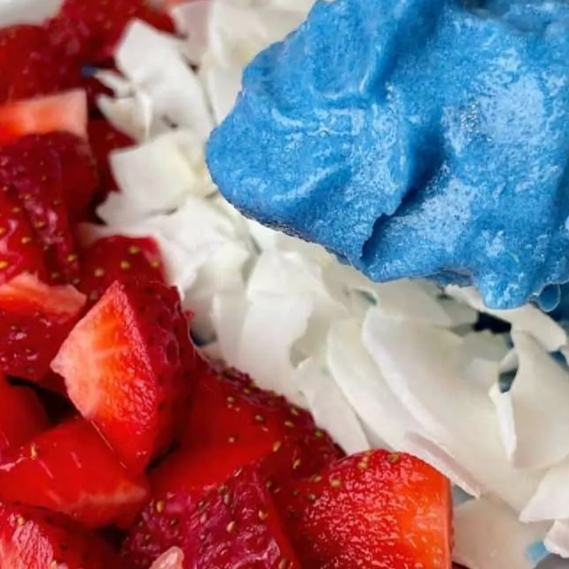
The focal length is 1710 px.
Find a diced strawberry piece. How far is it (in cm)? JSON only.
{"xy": [131, 370], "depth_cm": 22.7}
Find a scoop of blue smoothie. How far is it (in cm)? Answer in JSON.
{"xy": [449, 127], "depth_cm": 20.1}
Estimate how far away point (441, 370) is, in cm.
24.4
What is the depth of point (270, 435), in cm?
23.1
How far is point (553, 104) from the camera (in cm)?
19.6
